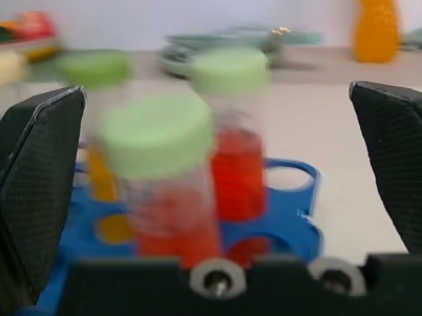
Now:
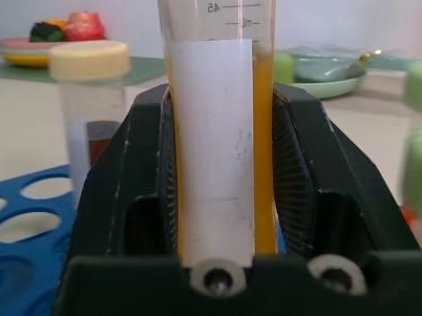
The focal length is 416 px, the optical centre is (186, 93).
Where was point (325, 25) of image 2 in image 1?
[250, 6]
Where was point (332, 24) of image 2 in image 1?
[256, 4]
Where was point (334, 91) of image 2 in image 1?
hidden
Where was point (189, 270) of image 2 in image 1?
on the gripper
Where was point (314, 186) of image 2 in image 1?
on the gripper
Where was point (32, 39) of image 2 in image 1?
out of view
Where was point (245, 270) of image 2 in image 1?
on the gripper
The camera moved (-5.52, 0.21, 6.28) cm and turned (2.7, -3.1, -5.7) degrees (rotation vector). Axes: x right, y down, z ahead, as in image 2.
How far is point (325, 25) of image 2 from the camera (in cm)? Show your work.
Match in image 1: (250, 6)
Lens distortion: small
Corrected for the turn = (250, 6) rotated by (-2.7, 3.1, 5.7) degrees = (280, 33)
Disparity in x = 280 - 325 = -45 px
Pixels from centre = 280 - 186 = 94 px
Depth = (focal length * move right - pixels from centre * move ahead) / disparity = (416 * (-5.52) - 94 * 6.28) / (-45) = (-2296.32 - 590.32) / (-45) = -2886.64 / (-45) = 64.1 cm
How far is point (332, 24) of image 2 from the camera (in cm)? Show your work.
Match in image 1: (256, 4)
Lens distortion: small
Corrected for the turn = (256, 4) rotated by (-2.7, 3.1, 5.7) degrees = (286, 32)
Disparity in x = 286 - 332 = -46 px
Pixels from centre = 286 - 186 = 100 px
Depth = (focal length * move right - pixels from centre * move ahead) / disparity = (416 * (-5.52) - 100 * 6.28) / (-46) = (-2296.32 - 628) / (-46) = -2924.32 / (-46) = 63.6 cm
